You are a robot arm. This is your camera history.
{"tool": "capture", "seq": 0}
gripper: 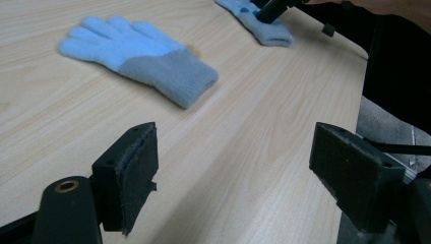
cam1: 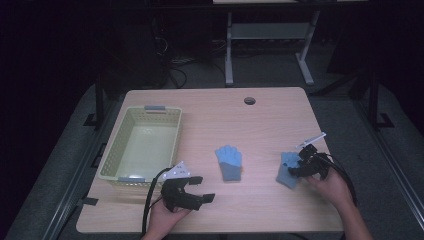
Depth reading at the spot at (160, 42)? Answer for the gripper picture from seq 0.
roughly 8.4 inches

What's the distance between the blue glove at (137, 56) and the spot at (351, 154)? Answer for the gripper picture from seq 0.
roughly 6.9 inches

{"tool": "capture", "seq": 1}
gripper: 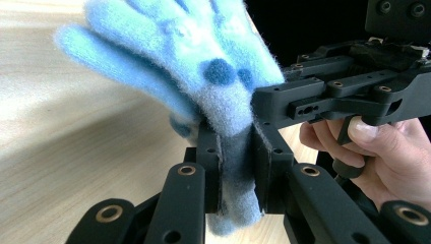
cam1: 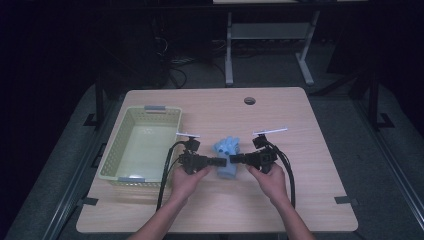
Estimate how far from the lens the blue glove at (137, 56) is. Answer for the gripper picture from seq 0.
roughly 7.5 inches

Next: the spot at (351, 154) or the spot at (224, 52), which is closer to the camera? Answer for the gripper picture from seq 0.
the spot at (351, 154)

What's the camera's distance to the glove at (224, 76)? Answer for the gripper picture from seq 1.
roughly 3.3 inches

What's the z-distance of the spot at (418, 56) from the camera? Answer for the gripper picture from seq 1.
roughly 5.3 inches

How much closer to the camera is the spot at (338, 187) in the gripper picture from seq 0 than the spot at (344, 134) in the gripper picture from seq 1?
2.7 inches

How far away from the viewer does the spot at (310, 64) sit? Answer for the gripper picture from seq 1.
roughly 5.8 inches

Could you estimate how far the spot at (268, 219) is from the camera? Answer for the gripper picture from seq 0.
roughly 6.0 inches

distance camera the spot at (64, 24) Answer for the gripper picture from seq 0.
roughly 8.1 inches

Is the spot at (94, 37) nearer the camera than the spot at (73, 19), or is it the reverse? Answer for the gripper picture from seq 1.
the spot at (94, 37)

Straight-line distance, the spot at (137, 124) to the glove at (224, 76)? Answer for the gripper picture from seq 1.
roughly 3.9 inches

